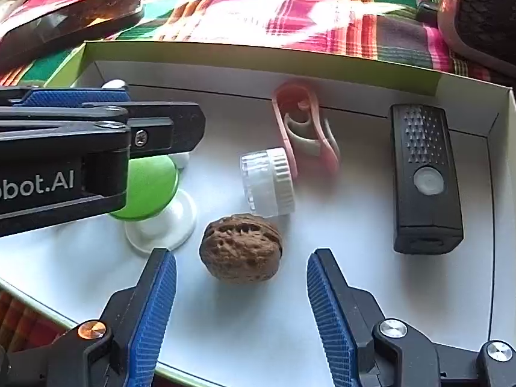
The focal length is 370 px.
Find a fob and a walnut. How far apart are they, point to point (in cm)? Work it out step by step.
Fob: pixel (426, 183), depth ≈ 13.0 cm
Walnut: pixel (239, 246), depth ≈ 12.5 cm
Offset in the image plane ≈ 7.5 cm
Depth offset = 13.0 - 12.5 = 0.5 cm
Total distance = √(offset in the image plane² + depth offset²) = √(7.5² + 0.5²) = 7.5 cm
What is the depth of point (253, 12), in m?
0.26
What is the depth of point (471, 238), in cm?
13.3
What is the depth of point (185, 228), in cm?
15.7
